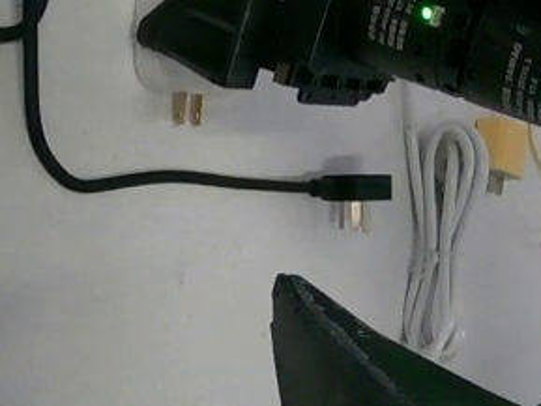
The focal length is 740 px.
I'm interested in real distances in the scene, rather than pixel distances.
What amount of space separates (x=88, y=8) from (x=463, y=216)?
31.5cm

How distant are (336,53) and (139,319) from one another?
16.8 centimetres

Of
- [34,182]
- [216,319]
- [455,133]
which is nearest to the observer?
[34,182]

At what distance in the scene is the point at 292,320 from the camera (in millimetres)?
130

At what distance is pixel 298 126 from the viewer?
0.466 meters

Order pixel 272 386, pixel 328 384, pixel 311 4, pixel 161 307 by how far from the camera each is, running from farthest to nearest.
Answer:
pixel 272 386
pixel 161 307
pixel 311 4
pixel 328 384

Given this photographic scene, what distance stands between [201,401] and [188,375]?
0.76 inches

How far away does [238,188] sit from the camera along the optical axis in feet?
1.399

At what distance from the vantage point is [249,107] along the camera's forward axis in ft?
1.427

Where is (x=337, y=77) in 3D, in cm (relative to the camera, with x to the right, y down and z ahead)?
(2.9, -5.5, 33.2)

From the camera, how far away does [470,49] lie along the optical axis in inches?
11.01

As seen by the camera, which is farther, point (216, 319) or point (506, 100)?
point (216, 319)

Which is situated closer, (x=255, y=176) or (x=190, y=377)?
(x=190, y=377)

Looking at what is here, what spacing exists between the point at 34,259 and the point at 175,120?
0.110 meters

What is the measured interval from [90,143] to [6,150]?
4.6 centimetres

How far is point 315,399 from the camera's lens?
11.4 cm

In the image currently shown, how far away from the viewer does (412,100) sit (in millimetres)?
553

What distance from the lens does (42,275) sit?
13.22 inches

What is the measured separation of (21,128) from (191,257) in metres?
0.124

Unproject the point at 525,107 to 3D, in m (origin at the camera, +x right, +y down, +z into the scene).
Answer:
(0.089, -0.034, 0.277)

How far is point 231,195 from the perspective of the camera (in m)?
0.425

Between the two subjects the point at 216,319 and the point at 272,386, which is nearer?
the point at 216,319

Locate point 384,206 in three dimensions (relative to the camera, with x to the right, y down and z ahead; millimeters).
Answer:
(78, 3, 535)
